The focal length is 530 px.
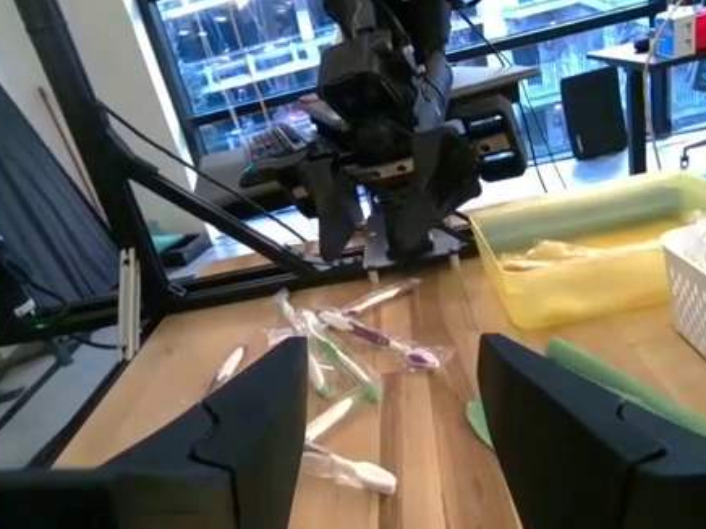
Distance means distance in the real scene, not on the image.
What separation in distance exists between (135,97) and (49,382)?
1.785 m

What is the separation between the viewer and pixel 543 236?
0.646 m

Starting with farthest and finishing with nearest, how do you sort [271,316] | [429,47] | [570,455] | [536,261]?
[271,316] → [536,261] → [429,47] → [570,455]

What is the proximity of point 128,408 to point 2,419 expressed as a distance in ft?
6.782

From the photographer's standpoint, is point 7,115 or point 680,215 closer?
point 680,215

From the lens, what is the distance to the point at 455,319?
55.1 centimetres

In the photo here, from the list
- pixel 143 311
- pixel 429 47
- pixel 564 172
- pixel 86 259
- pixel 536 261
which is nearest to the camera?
pixel 429 47

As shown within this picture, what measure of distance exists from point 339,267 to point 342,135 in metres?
0.331

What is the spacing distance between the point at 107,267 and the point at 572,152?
2994 millimetres

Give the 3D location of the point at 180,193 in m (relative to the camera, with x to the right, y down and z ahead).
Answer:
(-0.220, -0.091, 0.669)

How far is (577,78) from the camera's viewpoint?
3.155 metres

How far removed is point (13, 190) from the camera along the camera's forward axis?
259.9cm

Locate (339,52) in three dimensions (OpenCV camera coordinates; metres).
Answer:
(-0.009, -0.139, 0.342)

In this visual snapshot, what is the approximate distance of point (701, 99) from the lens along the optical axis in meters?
3.251

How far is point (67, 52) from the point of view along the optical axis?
59.8cm

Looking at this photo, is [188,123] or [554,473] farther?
[188,123]

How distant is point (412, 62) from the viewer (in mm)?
367

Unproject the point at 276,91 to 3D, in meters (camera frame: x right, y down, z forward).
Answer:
(-0.508, -1.146, 3.463)

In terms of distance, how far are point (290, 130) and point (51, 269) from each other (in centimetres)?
194.9

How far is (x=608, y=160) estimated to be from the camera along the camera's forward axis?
10.618ft

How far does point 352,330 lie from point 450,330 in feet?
0.346

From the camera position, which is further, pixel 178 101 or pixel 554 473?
pixel 178 101

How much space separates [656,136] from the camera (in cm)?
335.3
